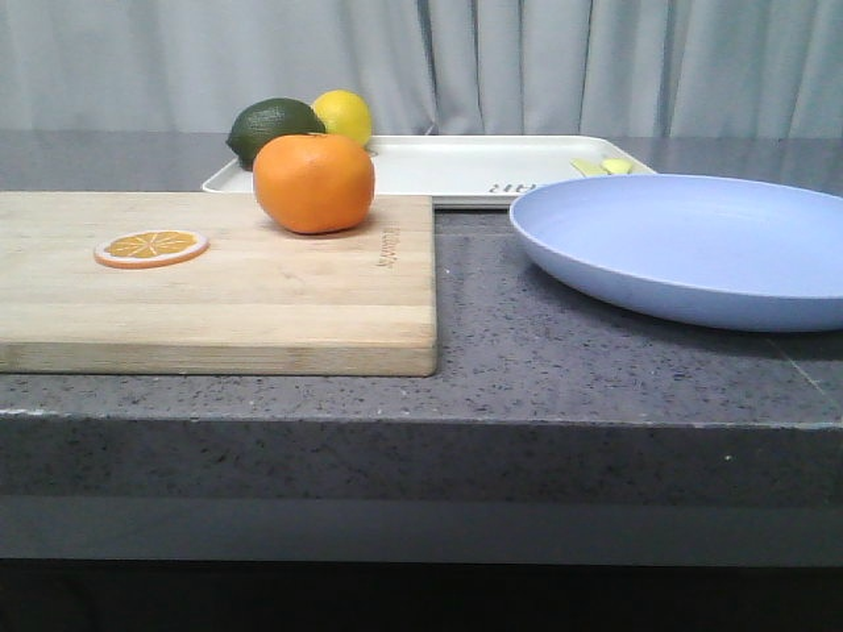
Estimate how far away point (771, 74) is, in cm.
83.5
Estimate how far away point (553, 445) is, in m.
0.248
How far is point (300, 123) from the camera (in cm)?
59.7
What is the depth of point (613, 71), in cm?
80.2
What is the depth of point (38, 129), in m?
0.847
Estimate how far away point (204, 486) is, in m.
0.259
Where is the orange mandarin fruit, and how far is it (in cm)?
(302, 182), 36.7 cm
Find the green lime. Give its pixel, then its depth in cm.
(262, 120), 58.9 cm
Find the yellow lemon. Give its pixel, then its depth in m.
(341, 112), 0.644 m
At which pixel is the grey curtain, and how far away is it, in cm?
(418, 67), 79.1 cm
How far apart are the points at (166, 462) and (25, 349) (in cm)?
7.8
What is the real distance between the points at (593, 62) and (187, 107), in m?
0.519
